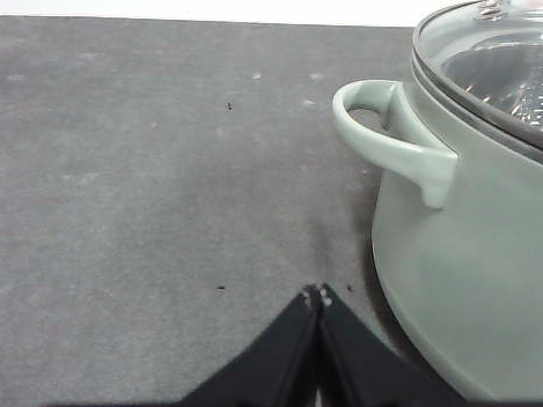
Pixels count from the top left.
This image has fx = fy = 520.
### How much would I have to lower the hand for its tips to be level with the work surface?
0.121 metres

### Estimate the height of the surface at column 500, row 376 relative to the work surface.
0.043 metres

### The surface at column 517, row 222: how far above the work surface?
0.113 metres

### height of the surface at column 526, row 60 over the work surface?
0.112 metres

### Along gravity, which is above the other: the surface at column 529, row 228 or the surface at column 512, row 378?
the surface at column 529, row 228

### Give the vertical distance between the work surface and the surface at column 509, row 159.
0.133 metres

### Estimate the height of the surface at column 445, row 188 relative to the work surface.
0.111 metres

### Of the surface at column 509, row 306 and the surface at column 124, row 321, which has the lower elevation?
the surface at column 124, row 321

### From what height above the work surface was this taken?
0.217 metres

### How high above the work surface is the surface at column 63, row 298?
0.000 metres

